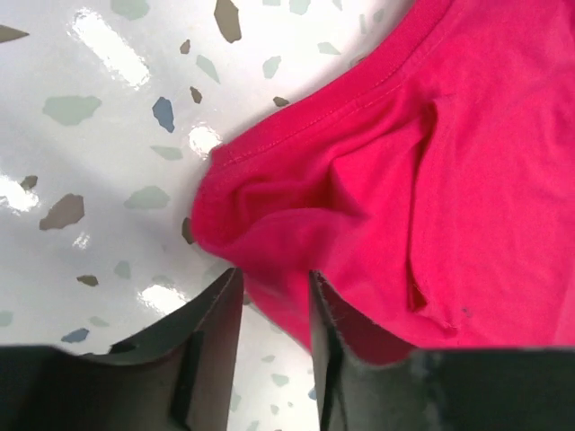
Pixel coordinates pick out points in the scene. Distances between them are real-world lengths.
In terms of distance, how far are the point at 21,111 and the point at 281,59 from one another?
12.0 centimetres

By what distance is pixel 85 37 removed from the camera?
0.145 meters

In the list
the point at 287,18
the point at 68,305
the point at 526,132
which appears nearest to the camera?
the point at 68,305

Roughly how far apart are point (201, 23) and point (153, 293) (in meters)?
0.133

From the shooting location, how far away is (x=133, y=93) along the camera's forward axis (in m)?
0.156

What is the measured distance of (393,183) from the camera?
0.731ft

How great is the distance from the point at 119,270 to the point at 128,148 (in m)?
0.058

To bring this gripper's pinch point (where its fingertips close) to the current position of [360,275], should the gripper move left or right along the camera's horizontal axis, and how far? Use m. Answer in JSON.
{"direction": "right", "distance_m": 0.051}

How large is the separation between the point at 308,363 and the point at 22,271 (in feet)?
0.544

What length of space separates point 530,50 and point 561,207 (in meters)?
0.155

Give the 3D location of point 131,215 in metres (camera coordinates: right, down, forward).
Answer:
(-0.076, -0.001, 0.165)

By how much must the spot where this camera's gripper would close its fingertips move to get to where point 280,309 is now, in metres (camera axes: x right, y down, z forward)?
(0.001, 0.027, 0.049)

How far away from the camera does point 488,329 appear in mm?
311

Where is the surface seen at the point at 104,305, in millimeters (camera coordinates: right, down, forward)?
(-91, 42, 167)

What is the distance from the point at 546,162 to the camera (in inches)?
12.00

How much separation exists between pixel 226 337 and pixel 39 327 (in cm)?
9.9

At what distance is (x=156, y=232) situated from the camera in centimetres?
17.1

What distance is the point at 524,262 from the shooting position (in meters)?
0.317

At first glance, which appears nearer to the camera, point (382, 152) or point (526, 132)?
point (382, 152)

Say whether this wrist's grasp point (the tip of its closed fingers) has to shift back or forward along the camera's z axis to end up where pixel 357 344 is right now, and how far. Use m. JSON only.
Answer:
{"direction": "back", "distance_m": 0.075}

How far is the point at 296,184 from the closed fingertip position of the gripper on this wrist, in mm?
60

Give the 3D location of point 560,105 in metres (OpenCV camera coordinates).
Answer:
(0.227, -0.096, 0.295)

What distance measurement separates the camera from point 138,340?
0.076m

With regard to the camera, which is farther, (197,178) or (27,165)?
(197,178)

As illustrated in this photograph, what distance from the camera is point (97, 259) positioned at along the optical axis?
0.162m

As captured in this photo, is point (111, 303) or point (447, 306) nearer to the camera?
point (111, 303)

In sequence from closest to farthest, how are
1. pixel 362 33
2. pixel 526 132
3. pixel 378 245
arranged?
pixel 362 33, pixel 378 245, pixel 526 132
